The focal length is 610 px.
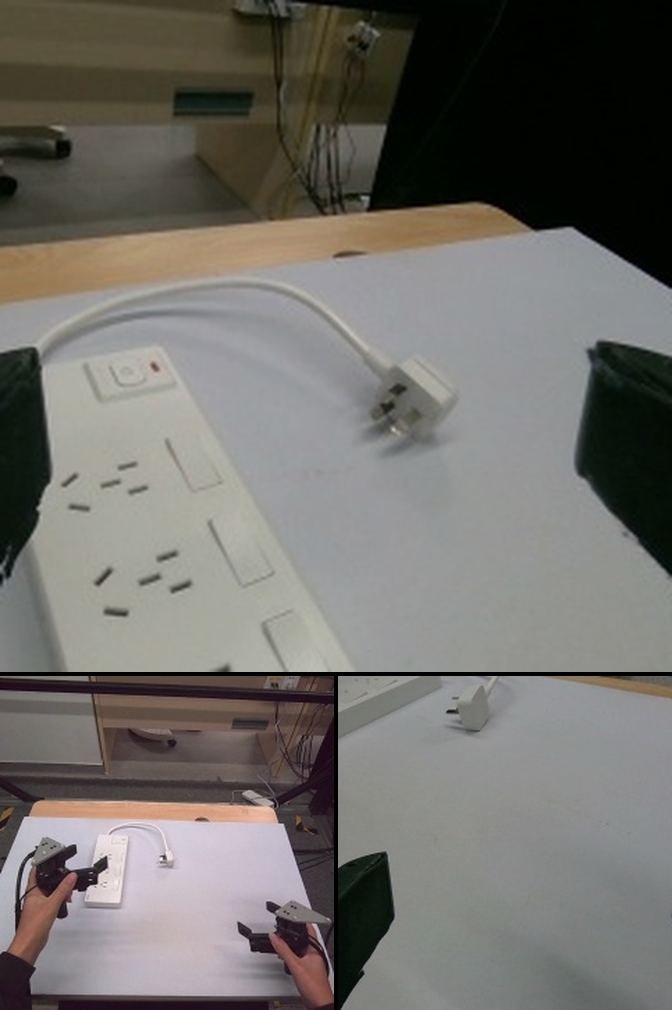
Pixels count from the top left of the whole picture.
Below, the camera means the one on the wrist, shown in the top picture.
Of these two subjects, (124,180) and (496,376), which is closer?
(496,376)

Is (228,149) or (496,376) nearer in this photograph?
(496,376)

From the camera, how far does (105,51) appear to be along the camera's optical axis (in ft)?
4.02

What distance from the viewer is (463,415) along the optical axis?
0.36 meters

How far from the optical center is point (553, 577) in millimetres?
285

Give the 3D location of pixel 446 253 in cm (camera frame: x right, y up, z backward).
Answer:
(9.0, 6.9, -52.4)

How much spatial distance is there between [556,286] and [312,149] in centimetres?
125.2

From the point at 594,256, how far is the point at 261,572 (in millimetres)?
481

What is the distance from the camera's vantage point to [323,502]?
28.2 cm

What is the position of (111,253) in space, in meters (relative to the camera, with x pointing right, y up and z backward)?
(-0.168, 0.062, -0.435)

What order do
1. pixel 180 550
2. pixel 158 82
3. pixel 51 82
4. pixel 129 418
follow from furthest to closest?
pixel 158 82 → pixel 51 82 → pixel 129 418 → pixel 180 550

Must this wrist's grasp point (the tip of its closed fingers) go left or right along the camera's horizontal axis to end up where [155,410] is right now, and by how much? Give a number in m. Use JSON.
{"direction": "left", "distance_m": 0.074}

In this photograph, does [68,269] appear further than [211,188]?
No

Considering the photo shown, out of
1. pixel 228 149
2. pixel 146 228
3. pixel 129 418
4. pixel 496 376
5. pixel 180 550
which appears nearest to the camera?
pixel 180 550

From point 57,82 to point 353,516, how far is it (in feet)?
4.16

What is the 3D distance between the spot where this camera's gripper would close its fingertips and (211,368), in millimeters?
229

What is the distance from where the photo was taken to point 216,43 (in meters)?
1.34

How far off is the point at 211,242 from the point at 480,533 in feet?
0.99

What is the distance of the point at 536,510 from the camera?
0.32 m

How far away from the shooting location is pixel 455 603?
260 millimetres

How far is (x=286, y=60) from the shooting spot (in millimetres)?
1460

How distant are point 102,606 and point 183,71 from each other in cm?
137.4

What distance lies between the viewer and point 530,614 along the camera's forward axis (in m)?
0.27

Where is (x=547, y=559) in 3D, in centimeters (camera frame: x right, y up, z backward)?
(9.5, -10.2, -29.4)

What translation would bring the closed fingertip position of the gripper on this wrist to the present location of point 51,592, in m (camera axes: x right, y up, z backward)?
(-0.087, -0.077, -0.075)

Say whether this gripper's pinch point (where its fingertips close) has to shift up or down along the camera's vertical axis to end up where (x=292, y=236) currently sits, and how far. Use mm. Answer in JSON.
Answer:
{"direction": "up", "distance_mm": 92}

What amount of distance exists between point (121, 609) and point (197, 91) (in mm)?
1397
